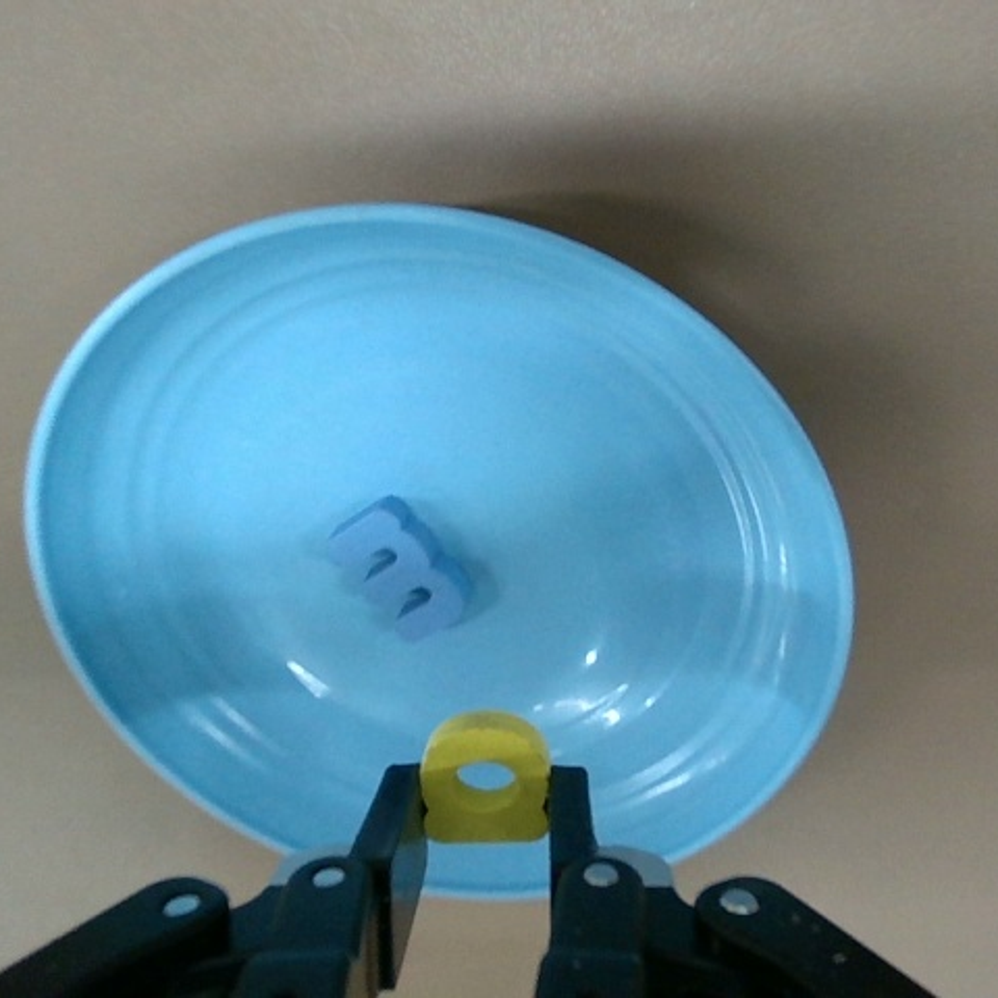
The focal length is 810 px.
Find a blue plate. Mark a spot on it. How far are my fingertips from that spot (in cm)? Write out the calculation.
Where the fingertips would meet: pixel (484, 812), depth: about 16.4 cm
Blue plate: pixel (695, 477), depth: about 18.7 cm
Ahead = object depth - fingertip depth = 18.7 - 16.4 = 2.3 cm
Right of the fingertips: about 4.8 cm
Down from the fingertips: about -6.9 cm
Distance = sqrt(ahead^2 + right^2 + down^2) = sqrt(2.3^2 + 4.8^2 + (-6.9)^2) = 8.7 cm
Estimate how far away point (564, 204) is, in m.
0.17
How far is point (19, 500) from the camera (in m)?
0.22
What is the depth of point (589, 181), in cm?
16.8
